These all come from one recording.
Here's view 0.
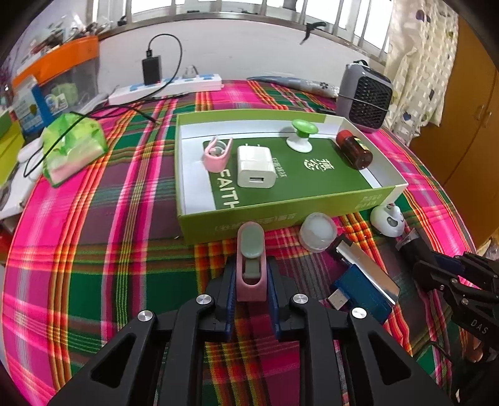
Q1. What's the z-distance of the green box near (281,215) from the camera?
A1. ~13.2 centimetres

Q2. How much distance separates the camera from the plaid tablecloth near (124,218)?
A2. ~14.0 centimetres

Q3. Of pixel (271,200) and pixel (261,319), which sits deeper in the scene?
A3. pixel (271,200)

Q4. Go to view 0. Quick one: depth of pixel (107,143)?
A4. ~20.2 centimetres

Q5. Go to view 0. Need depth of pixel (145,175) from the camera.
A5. ~17.3 centimetres

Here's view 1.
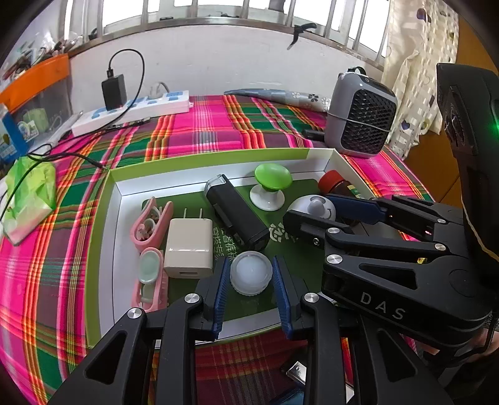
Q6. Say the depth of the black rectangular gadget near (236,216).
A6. ~13.3 centimetres

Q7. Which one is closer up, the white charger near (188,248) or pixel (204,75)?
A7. the white charger near (188,248)

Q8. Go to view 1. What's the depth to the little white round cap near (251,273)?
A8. ~11.4 centimetres

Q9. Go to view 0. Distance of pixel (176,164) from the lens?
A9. ~13.6 centimetres

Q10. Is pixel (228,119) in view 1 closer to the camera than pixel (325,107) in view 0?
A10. yes

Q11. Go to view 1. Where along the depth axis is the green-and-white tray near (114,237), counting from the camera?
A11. ~13.3 centimetres

